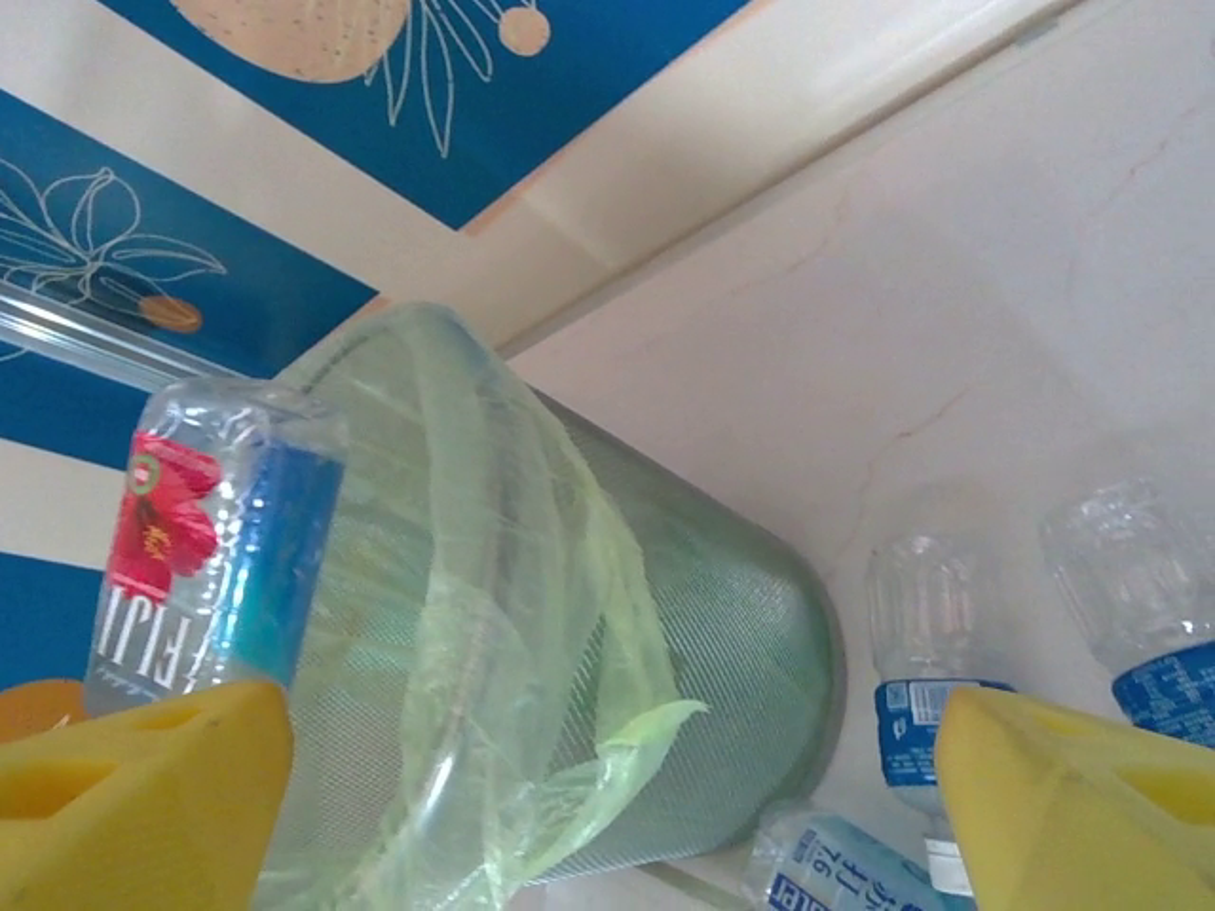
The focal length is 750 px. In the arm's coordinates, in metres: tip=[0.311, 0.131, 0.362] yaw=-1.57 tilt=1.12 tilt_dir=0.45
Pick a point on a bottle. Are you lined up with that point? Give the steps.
Bottle: at (234, 469)
Where the gripper would land if lowered straight down: (1147, 812)
Gap right in the image: about -0.151 m
Gap up in the image: about 0.085 m
Image right, in the arm's axes = (cos(yaw), sin(yaw)) = (cos(-1.57), sin(-1.57)) = (0.001, -1.000)
Image up, in the arm's axes = (-sin(yaw), cos(yaw)) = (1.000, 0.001)
Move = gap right * image right + gap up * image up = -0.151 * (0.001, -1.000) + 0.085 * (1.000, 0.001) = (0.085, 0.151) m
Target = tip + move = (0.311, 0.131) + (0.085, 0.151) = (0.396, 0.282) m
Distance to move = sqrt(0.085^2 + 0.151^2) = 0.173 m
Lined up (within 0.02 m)? 0.173 >= 0.02, so no
